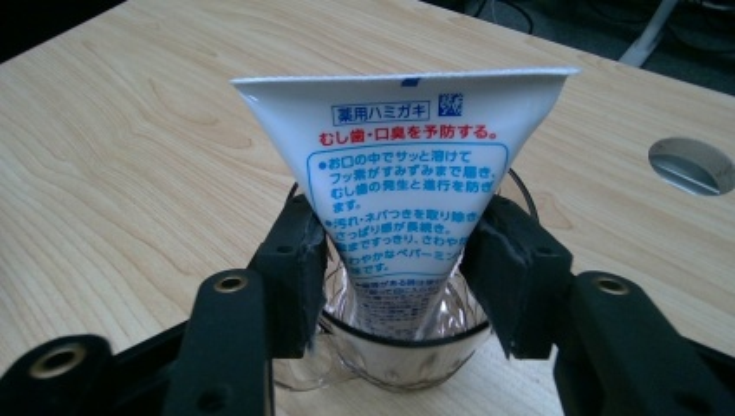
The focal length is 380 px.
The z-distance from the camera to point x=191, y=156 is 10.9 in.
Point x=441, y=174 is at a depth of 3.1 in.
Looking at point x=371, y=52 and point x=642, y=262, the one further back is point x=371, y=52.
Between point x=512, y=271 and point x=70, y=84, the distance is 16.4 in.
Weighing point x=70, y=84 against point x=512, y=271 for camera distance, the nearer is point x=512, y=271.
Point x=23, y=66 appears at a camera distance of 14.2 in.
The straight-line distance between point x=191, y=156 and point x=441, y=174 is 9.7 in.
